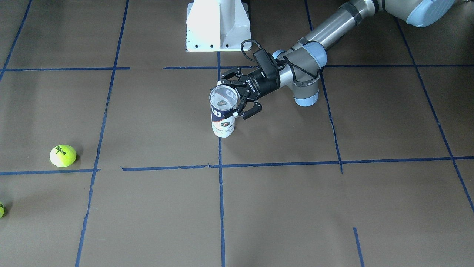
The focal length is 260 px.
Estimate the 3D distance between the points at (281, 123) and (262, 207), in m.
0.304
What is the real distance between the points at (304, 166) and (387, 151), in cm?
30.4
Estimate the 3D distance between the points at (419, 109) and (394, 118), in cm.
10.9
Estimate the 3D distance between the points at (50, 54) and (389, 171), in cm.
130.9
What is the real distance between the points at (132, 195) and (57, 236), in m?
0.220
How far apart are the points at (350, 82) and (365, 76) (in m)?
0.072
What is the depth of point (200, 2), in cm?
94.7
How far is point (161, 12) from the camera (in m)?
1.104
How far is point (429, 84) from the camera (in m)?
1.015
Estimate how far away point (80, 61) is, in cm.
97.6
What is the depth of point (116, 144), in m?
0.848
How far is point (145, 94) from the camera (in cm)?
93.0
